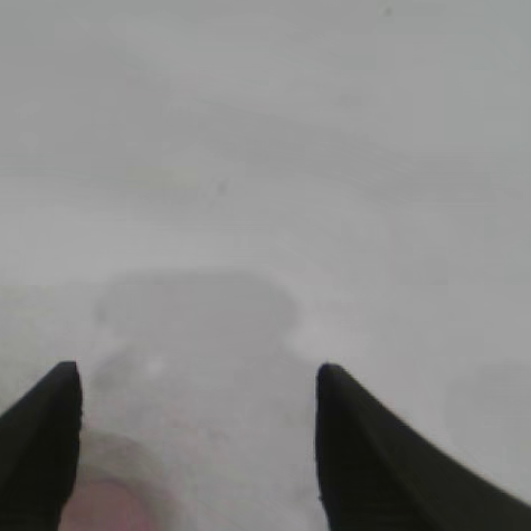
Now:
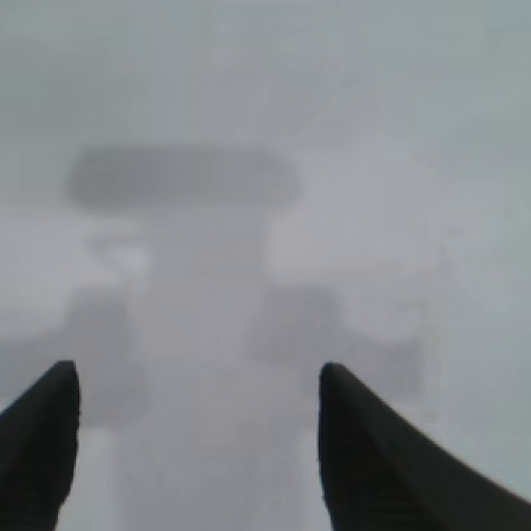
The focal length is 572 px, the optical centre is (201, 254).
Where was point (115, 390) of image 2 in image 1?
hidden
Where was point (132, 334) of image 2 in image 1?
hidden
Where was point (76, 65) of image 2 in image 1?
[431, 215]
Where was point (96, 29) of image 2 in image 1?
[456, 192]
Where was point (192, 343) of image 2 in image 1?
hidden
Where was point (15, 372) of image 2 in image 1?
[307, 461]
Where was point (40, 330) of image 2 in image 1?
hidden
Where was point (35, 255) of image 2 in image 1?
[354, 361]
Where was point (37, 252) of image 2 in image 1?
[356, 359]
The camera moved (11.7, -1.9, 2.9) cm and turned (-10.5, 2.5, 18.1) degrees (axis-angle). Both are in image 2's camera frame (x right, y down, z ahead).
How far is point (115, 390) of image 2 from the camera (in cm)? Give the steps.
Same point in image 1: hidden, so can't triangulate
Depth ≈ 21.1 cm
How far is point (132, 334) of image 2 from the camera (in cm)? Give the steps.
Same point in image 1: hidden, so can't triangulate
Depth ≈ 21.1 cm
